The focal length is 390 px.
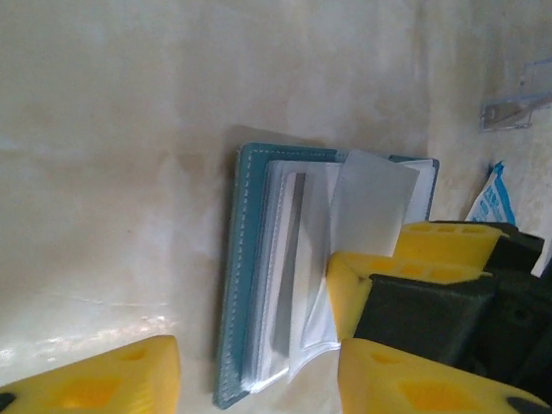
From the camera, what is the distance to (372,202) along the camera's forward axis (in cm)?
18.3

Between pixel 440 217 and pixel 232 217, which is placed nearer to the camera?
pixel 232 217

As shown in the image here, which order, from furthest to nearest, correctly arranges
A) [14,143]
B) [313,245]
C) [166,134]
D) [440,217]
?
1. [440,217]
2. [313,245]
3. [166,134]
4. [14,143]

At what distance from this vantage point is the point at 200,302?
0.458 ft

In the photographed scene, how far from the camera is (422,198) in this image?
236mm

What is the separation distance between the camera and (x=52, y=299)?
0.335 feet

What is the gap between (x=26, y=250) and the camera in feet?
0.31

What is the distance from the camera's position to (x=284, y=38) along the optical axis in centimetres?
14.2

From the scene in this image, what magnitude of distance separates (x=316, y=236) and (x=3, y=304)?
110 millimetres

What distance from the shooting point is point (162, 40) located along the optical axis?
0.359 feet

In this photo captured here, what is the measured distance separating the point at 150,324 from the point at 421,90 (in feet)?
0.61

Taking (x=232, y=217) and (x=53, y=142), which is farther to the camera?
(x=232, y=217)

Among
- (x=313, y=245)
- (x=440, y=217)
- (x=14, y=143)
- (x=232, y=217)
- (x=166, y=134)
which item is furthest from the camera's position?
(x=440, y=217)

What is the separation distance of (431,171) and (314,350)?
13.5 cm

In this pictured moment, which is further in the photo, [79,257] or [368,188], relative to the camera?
[368,188]

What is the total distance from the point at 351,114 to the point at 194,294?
0.348 ft

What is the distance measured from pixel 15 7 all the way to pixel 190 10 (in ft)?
0.15

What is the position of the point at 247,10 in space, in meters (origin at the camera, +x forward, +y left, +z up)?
(0.128, 0.009, 0.065)

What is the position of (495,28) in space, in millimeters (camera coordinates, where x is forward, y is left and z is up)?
(274, -150, 123)

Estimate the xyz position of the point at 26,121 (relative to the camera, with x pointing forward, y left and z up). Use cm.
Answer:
(9.0, 6.0, 2.0)

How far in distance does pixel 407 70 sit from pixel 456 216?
5.51 inches

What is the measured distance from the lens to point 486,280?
5.16 inches

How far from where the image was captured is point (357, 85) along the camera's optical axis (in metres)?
0.18
